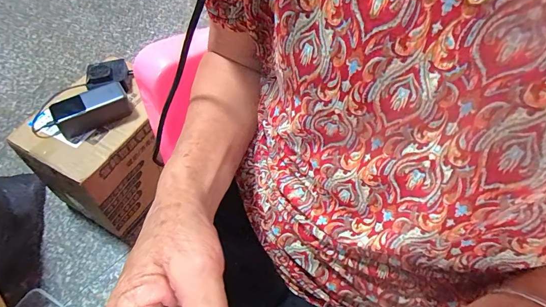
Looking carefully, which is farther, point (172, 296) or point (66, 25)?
point (66, 25)

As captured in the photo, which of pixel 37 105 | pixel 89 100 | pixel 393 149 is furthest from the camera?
pixel 37 105

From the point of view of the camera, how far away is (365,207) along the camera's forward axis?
0.240 m

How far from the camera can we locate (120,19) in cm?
129.4

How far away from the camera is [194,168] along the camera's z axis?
0.778 feet

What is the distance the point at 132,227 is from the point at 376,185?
0.681 meters

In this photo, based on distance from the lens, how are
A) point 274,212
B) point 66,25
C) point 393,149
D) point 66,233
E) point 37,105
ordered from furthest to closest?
1. point 66,25
2. point 37,105
3. point 66,233
4. point 274,212
5. point 393,149

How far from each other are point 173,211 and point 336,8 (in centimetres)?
14.5

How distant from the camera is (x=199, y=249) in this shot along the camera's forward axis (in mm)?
178

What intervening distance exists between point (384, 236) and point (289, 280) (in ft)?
0.384

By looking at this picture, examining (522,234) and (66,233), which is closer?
(522,234)

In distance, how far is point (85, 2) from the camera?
138.3 cm

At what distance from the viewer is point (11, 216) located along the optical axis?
668mm

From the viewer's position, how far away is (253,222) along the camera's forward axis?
1.039 ft

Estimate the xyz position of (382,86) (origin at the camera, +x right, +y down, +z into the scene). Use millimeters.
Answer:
(59, -37, 187)

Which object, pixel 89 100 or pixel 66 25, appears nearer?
pixel 89 100

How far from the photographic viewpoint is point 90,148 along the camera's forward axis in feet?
1.953

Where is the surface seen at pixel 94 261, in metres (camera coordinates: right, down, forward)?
(-0.403, 0.245, 0.734)

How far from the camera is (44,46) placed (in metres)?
1.203

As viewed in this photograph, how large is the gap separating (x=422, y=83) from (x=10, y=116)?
1250 mm

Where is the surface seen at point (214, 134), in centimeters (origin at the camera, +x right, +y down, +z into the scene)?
(-4.8, -1.6, 26.8)

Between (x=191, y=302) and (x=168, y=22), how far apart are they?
1.317 m

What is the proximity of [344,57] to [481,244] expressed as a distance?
0.486 feet
